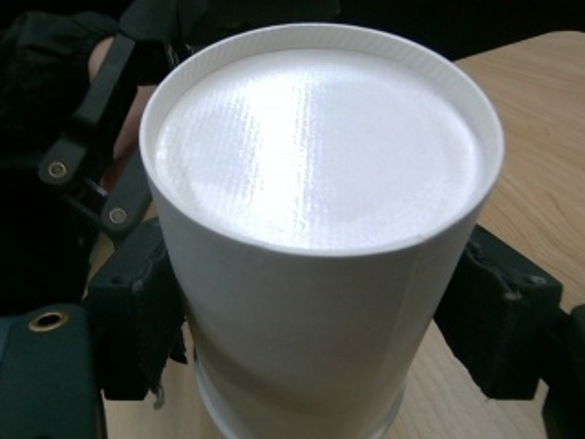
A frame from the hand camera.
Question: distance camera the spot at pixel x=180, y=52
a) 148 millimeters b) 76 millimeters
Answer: a)

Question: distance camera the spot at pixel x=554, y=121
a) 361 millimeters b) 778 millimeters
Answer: a)

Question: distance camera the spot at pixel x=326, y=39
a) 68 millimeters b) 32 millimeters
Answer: a)

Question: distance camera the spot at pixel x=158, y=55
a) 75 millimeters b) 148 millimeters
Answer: b)

